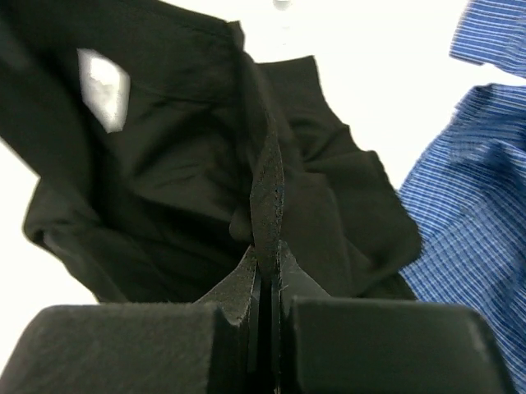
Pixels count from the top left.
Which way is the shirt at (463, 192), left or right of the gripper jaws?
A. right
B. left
A.
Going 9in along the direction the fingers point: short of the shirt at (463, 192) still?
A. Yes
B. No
B.
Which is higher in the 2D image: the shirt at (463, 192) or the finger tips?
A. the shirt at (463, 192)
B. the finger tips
A.
